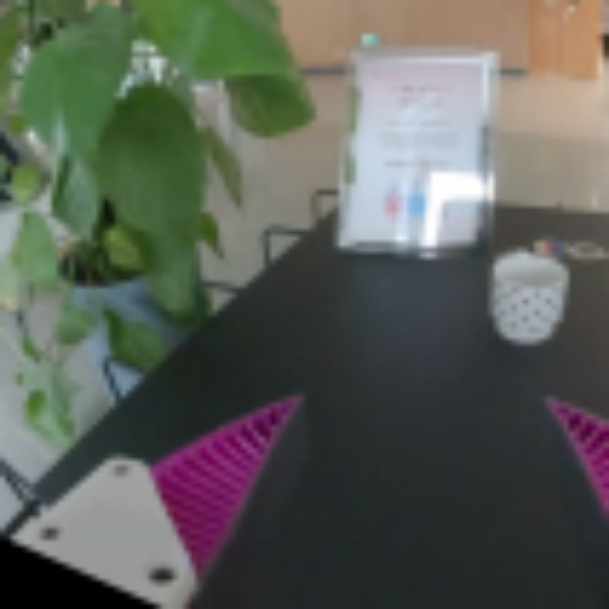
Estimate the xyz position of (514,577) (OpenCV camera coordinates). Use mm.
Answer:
(137, 210, 308)

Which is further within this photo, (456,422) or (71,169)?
(71,169)

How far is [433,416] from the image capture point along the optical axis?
479 millimetres

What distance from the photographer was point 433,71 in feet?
2.375

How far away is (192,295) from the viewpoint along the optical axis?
0.829 meters

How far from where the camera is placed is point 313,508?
1.311ft

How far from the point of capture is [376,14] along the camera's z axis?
6.794m

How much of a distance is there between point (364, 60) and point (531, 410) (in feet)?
2.011

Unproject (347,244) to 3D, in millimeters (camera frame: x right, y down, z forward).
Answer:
(71, -100, 830)

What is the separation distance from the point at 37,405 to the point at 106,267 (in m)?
0.355

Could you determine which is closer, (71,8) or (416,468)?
(416,468)

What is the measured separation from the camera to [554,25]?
590.8cm

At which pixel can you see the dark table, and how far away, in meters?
(416,525), 0.371 meters

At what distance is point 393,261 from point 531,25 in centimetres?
728.3

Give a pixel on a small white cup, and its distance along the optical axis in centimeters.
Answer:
(531, 295), 52.1 centimeters

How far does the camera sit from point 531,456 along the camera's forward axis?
1.345 ft

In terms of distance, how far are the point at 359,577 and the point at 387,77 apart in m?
0.717

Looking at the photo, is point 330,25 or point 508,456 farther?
point 330,25

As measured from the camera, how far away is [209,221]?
3.375 feet

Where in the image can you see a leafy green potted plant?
(83,66)
